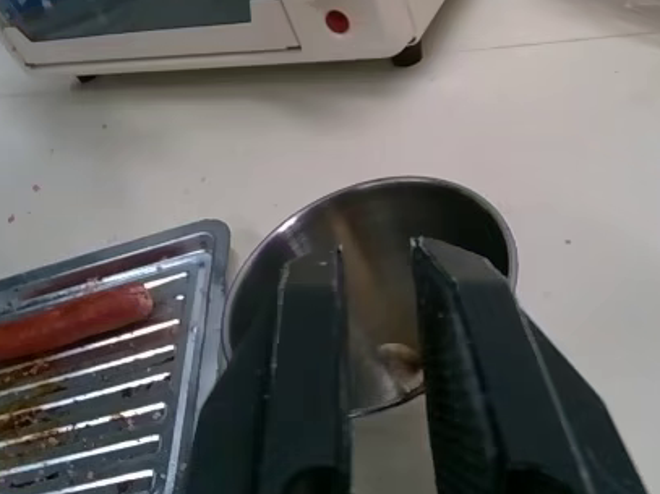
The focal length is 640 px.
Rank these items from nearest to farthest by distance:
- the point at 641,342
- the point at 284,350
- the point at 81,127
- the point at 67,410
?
1. the point at 284,350
2. the point at 641,342
3. the point at 67,410
4. the point at 81,127

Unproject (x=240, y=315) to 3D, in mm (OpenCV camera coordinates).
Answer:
(-23, 17, 167)

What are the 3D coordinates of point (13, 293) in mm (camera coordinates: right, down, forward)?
(-149, 22, 304)

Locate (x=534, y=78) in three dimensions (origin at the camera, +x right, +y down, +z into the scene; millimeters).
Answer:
(97, -80, 297)

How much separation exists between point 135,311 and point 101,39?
0.235 metres

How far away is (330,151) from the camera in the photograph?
0.314m

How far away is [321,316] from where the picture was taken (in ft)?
0.240

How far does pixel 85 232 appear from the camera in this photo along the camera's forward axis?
13.39 inches

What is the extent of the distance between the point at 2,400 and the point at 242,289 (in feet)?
0.506

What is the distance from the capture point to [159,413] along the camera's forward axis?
23.0 centimetres

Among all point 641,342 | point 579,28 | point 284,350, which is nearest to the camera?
point 284,350

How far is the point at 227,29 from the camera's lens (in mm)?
354

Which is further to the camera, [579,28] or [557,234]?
[579,28]

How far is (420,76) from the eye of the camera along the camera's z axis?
33.1 cm

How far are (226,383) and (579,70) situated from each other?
27.2 centimetres

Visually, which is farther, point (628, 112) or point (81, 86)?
point (81, 86)

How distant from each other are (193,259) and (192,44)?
0.529 ft

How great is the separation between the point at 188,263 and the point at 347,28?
0.139 metres

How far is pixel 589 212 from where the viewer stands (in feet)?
0.760

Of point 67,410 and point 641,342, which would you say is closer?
point 641,342

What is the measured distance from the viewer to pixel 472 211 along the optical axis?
16.1 centimetres

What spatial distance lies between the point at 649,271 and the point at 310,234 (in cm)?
11.3

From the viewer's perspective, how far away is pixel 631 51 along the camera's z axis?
28.5 cm
